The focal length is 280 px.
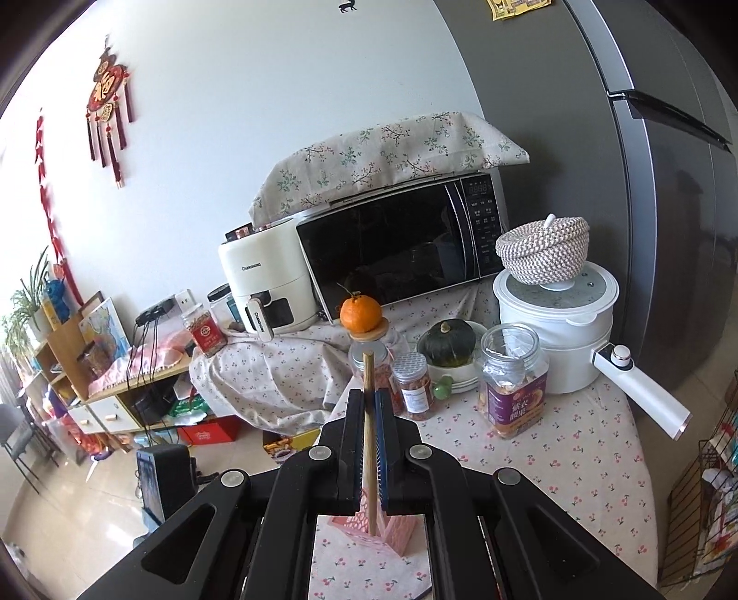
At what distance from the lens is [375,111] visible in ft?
2.307

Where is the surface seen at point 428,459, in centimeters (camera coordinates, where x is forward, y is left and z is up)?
(7.4, -1.6, -3.8)

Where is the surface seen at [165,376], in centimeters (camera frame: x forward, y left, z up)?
(78.6, 71.4, -18.1)

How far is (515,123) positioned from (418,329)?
640mm

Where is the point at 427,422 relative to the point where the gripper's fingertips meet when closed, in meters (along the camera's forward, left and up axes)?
(0.355, -0.100, -0.139)

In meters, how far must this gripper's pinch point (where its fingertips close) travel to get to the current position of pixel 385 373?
0.349

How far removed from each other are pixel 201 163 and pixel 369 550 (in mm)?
1134

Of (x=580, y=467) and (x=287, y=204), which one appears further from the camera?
(x=287, y=204)

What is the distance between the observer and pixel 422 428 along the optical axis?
47.8cm

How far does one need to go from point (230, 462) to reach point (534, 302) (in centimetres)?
109.9

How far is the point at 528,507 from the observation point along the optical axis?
5.3cm

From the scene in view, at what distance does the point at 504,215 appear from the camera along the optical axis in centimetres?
83.2

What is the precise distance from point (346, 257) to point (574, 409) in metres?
0.545

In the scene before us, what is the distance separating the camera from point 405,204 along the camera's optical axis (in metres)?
0.552

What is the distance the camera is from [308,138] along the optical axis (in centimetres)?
73.9

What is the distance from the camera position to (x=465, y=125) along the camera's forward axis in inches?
17.88

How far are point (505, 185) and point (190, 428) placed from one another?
58.97 inches

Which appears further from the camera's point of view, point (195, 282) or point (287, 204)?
point (195, 282)

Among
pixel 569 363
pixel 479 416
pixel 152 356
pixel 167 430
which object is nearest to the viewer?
pixel 569 363

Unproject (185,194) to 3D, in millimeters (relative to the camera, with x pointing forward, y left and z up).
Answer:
(780, 663, 466)

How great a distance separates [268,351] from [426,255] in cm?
47.1

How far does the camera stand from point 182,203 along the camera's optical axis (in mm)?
794

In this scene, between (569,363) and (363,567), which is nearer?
(363,567)

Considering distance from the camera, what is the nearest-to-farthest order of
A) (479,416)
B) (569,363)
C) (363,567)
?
(363,567)
(569,363)
(479,416)

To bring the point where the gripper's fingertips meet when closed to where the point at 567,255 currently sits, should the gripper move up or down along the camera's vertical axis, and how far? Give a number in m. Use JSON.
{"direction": "up", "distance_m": 0.140}

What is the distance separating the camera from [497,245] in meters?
0.456

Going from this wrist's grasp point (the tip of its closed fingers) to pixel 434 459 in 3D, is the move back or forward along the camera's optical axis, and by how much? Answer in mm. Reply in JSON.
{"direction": "back", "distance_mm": 55}
